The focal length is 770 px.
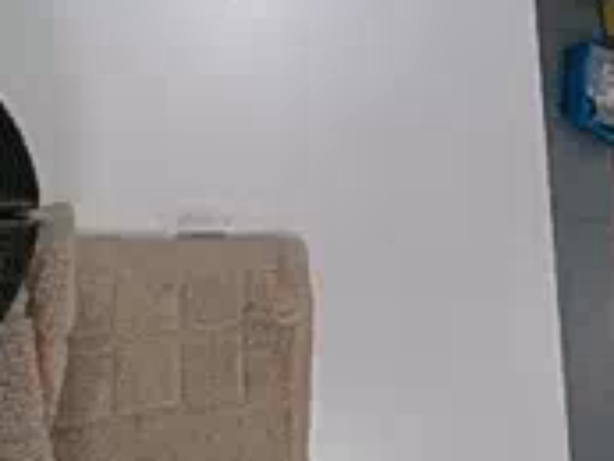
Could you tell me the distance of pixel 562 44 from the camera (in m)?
1.931

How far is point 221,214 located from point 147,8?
0.094m

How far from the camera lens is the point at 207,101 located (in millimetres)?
339

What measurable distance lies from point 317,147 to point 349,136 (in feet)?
0.071

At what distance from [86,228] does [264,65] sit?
0.116 meters

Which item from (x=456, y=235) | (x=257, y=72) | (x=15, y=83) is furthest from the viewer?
(x=456, y=235)

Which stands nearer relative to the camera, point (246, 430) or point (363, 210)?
point (246, 430)

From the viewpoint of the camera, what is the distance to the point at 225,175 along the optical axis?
13.54 inches

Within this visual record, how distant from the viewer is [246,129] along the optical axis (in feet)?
1.154

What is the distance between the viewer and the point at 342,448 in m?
0.379

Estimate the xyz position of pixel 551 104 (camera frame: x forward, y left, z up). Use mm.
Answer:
(1906, -606, 313)

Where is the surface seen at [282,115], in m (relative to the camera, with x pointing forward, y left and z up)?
(0.364, 0.012, 0.055)

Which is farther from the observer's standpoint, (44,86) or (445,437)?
(445,437)

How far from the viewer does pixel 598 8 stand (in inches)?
80.31

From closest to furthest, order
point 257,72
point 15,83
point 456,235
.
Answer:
point 15,83, point 257,72, point 456,235

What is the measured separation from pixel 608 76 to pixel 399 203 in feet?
5.511

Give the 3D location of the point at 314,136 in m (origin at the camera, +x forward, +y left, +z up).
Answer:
(0.375, -0.003, 0.046)

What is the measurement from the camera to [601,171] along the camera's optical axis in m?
2.042

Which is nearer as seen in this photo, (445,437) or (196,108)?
(196,108)

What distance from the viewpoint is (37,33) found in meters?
0.294

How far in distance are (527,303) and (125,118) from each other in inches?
10.72

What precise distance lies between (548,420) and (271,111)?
0.871 feet

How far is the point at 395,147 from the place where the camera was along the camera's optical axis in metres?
0.407
